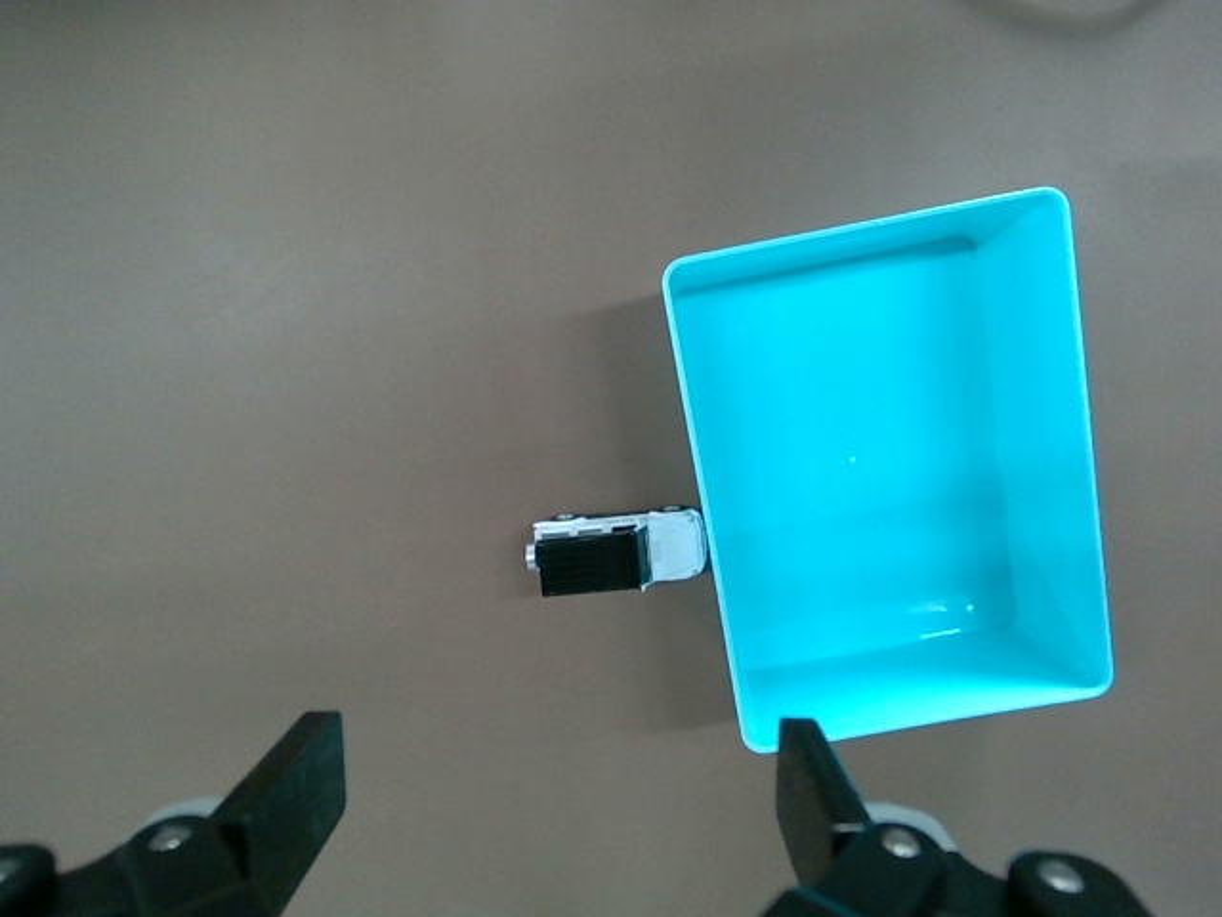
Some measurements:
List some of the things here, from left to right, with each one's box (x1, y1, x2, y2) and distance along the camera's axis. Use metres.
1. white toy car: [525, 506, 708, 596], 0.516 m
2. blue plastic bin: [663, 189, 1113, 751], 0.550 m

